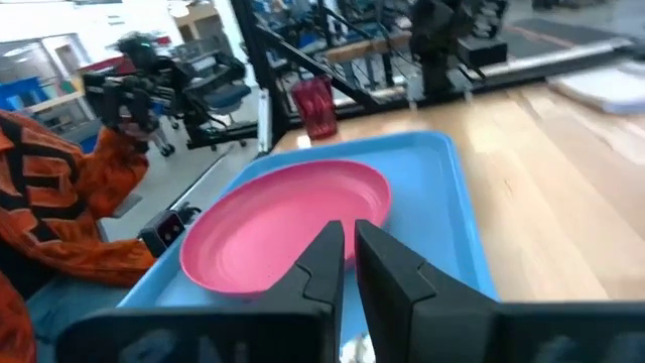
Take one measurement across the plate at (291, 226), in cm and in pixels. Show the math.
Actual size ~ 24.6 cm
Opposite edges: (181, 263), (389, 187)
Size in the image = sqrt((389 - 181)**2 + (263 - 187)**2) = 221 px
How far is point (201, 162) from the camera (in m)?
3.353
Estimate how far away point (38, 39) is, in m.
3.554
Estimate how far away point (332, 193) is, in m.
0.452
